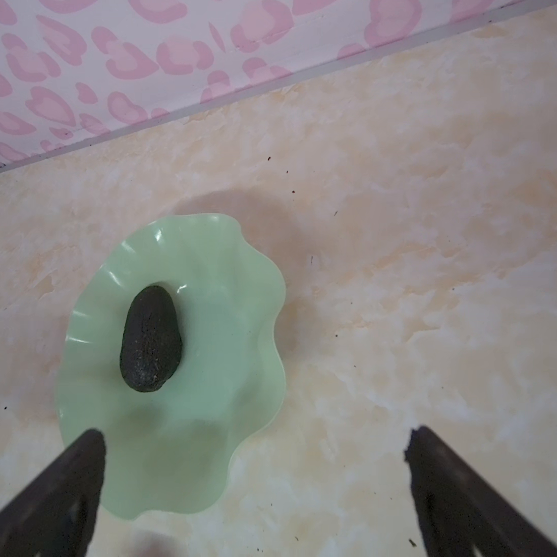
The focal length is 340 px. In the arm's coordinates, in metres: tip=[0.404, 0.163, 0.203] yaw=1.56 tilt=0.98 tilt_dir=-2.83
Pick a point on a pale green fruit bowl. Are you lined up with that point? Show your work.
Pale green fruit bowl: at (176, 430)
Going straight down, the gripper lands at: (363, 431)
Gap right in the picture ≈ -0.161 m
Gap up in the picture ≈ 0.001 m
Picture right, in the arm's axes = (cos(yaw), sin(yaw)) = (cos(1.56), sin(1.56)) = (0.011, 1.000)
Picture up, in the arm's axes = (-sin(yaw), cos(yaw)) = (-1.000, 0.011)
Move = gap right · picture right + gap up · picture up = -0.161 · (0.011, 1.000) + 0.001 · (-1.000, 0.011) = (-0.003, -0.161) m
Target = tip + move = (0.404, 0.163) + (-0.003, -0.161) = (0.401, 0.002) m
Distance to move = √((-0.003)² + (-0.161)²) = 0.161 m
Lined up (within 0.02 m)? 0.161 ≥ 0.02, so no
